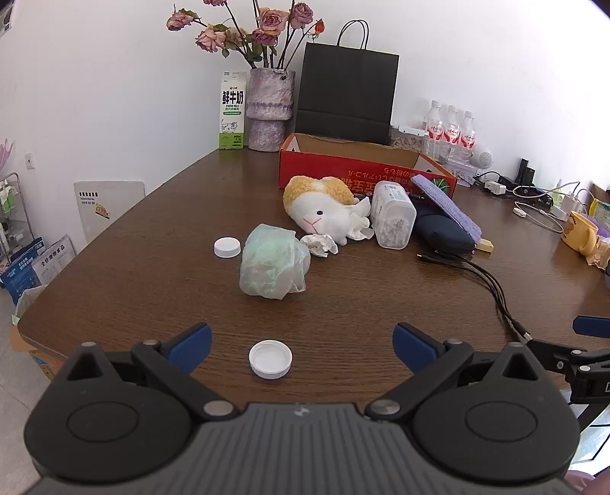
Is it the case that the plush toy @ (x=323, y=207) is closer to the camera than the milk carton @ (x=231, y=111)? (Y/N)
Y
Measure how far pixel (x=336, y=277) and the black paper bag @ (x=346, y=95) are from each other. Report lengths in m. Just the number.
0.586
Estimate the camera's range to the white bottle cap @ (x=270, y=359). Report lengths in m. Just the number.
0.191
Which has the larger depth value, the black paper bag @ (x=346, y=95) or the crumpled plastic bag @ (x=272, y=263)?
black paper bag
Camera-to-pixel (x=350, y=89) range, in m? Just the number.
0.652
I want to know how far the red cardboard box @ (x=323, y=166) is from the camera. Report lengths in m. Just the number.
0.466
